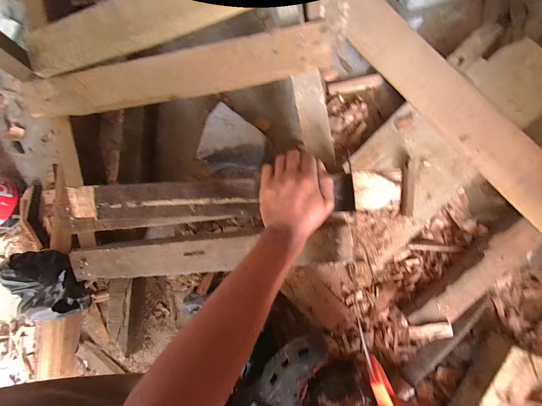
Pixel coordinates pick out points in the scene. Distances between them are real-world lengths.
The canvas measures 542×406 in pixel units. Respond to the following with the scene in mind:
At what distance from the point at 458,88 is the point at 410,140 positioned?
4.94 inches

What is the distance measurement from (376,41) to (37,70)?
2.011 ft

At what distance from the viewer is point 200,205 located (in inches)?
14.19

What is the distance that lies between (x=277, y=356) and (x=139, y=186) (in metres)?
0.379

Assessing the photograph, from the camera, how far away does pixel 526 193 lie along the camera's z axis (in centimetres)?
40.6

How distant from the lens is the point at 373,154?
17.89 inches

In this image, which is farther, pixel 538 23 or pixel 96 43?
pixel 538 23

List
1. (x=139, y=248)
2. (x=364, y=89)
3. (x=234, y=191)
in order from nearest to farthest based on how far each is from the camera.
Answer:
(x=234, y=191) < (x=139, y=248) < (x=364, y=89)

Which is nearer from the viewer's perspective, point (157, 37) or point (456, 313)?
point (157, 37)

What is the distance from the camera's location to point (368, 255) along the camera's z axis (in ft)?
1.465

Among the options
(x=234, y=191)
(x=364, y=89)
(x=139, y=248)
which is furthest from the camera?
(x=364, y=89)

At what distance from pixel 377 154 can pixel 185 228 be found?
43.7 centimetres

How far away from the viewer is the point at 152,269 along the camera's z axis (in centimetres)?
43.6

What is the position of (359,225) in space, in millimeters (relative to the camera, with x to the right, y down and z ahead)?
(174, 44, 451)

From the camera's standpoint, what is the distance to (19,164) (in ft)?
2.010

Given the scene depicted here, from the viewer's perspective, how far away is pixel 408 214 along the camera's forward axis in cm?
42.7

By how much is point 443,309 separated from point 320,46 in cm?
49.3

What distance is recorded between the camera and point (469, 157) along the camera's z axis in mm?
425

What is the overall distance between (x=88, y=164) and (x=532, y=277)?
899mm

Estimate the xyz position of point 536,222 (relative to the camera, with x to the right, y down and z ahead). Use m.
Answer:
(0.464, 0.034, 0.403)

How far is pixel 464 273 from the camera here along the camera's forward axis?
0.425 m

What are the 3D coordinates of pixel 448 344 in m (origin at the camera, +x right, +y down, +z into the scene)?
(0.335, 0.267, 0.434)

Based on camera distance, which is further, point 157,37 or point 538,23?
point 538,23
